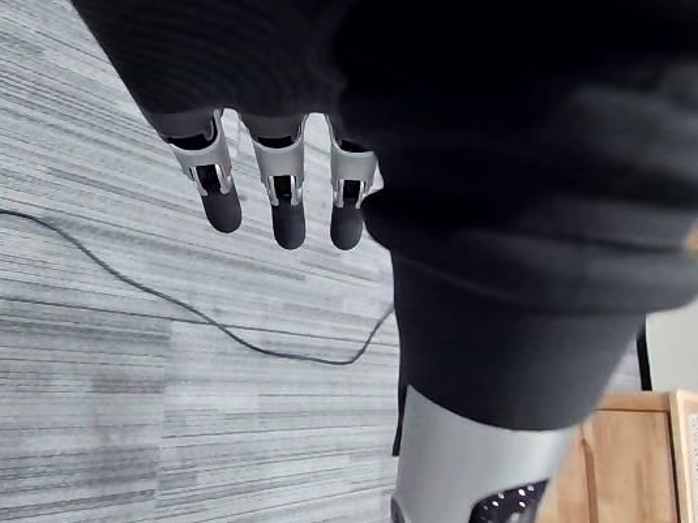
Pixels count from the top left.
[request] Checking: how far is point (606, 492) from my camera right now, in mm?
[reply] 826 millimeters.
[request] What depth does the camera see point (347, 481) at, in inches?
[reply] 29.0 inches.
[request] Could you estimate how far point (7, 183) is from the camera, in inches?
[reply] 20.7 inches.
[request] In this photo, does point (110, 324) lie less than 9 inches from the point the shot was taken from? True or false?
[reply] False.
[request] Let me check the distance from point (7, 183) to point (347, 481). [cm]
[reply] 71.1 centimeters.
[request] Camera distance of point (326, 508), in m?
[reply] 0.700 meters.
